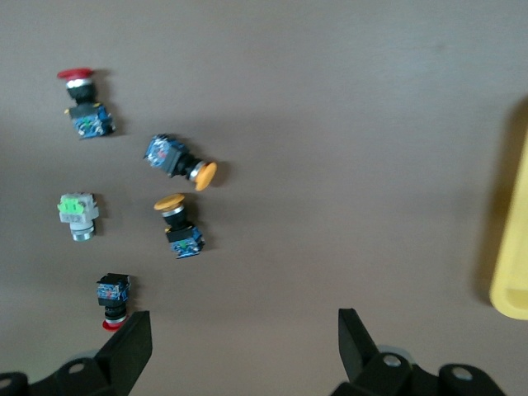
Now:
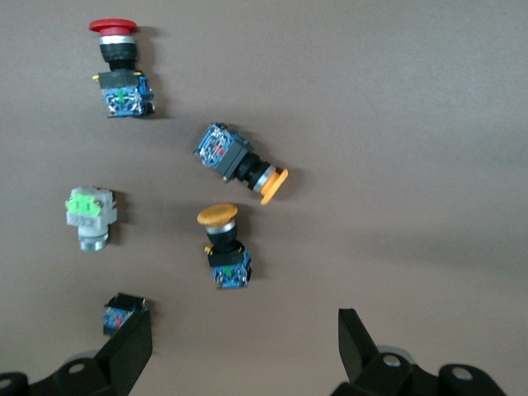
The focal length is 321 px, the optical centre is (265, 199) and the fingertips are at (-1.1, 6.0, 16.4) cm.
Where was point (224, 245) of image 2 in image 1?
[177, 224]
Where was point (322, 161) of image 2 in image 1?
[242, 153]
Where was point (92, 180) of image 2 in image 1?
[76, 187]
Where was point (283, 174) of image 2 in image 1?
[209, 166]
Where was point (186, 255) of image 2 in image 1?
[154, 236]
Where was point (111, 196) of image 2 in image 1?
[91, 198]
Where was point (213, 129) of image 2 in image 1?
[155, 139]
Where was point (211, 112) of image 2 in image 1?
[156, 126]
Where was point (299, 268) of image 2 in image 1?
[240, 237]
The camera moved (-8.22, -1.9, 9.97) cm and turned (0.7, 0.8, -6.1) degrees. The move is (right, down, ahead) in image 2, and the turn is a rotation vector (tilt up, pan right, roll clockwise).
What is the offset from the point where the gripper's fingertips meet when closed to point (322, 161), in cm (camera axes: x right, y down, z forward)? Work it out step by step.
In image 1: (242, 153)
Lens distortion: small
Without the rotation = (242, 153) rotated by (-0.7, -0.8, 6.1) degrees = (242, 155)
Disparity in x = 242 - 322 = -80 px
Pixels from centre = 242 - 265 = -23 px
Depth = (focal length * move right - pixels from centre * move ahead) / disparity = (321 * (-8.22) - (-23) * 9.97) / (-80) = (-2638.62 - (-229.31)) / (-80) = -2409.31 / (-80) = 30.1 cm
Right of the camera = (x - centre x) * depth / focal length = (322 - 265) * 30.1 / 321 = 5.3 cm
Down from the camera = (y - centre y) * depth / focal length = (161 - 199) * 30.1 / 321 = -3.6 cm
From the fingertips = (right, down, depth) - fingertips = (5.3, -3.6, 30.1) - (-1.1, 6.0, 16.4) = (6.4, -9.6, 13.7) cm
Between the fingers? no
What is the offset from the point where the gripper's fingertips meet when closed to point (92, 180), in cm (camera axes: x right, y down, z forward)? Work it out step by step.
In image 1: (76, 187)
Lens distortion: small, but the shift is too small to rely on once the turn is undone
Depth: about 33.3 cm
Right of the camera: about -18.2 cm
Down from the camera: about -2.0 cm
From the fingertips = (right, down, depth) - fingertips = (-18.2, -2.0, 33.3) - (-1.1, 6.0, 16.4) = (-17.1, -8.0, 16.9) cm
Between the fingers? no
